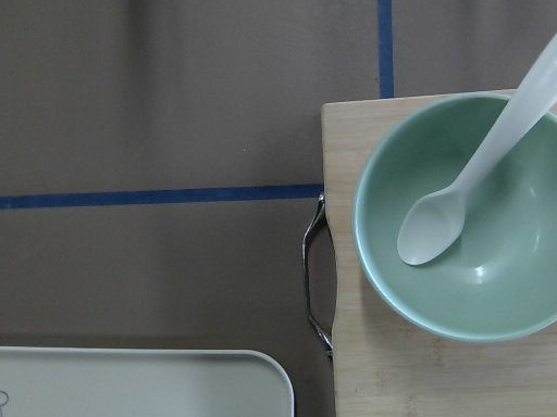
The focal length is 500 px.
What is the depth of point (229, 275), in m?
0.368
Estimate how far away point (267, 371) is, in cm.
36.0
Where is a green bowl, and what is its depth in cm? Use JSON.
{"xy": [523, 263], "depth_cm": 30.4}
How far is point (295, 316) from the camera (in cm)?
36.3
